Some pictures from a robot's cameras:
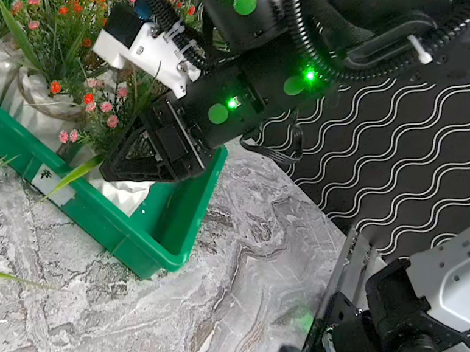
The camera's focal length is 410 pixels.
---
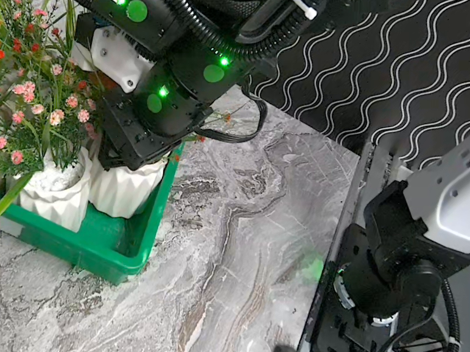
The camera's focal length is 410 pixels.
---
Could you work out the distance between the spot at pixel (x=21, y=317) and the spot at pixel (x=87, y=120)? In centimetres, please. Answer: 18.9 cm
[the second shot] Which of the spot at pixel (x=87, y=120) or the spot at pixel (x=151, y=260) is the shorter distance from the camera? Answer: the spot at pixel (x=87, y=120)
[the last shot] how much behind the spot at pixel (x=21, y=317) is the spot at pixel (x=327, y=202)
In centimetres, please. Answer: 28.2 cm
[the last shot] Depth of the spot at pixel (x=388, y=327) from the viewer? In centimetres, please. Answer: 52.7 cm
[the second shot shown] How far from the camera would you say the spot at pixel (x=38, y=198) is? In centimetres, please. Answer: 36.3 cm
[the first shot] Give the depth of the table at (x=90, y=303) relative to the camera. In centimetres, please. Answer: 38.8 cm
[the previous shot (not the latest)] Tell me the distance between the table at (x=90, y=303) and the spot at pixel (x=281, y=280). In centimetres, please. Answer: 30.4 cm
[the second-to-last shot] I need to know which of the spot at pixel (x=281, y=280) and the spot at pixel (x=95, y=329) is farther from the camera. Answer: the spot at pixel (x=281, y=280)
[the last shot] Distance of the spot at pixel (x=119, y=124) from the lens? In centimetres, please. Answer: 35.2 cm
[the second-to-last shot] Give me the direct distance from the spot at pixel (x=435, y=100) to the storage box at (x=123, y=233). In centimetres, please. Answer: 56.2 cm
